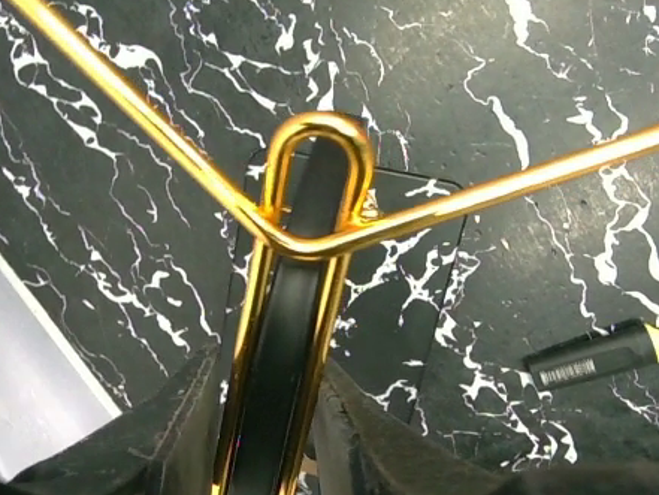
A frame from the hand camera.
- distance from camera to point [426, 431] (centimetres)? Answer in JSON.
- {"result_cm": 42.0}
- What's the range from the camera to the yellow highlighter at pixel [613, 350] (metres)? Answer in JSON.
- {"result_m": 0.383}
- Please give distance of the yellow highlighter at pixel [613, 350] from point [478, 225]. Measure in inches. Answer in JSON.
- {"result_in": 4.6}
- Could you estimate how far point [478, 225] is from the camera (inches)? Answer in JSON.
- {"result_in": 15.1}
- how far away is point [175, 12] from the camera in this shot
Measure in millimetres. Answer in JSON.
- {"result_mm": 376}
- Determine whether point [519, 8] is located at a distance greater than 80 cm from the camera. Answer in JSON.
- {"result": false}
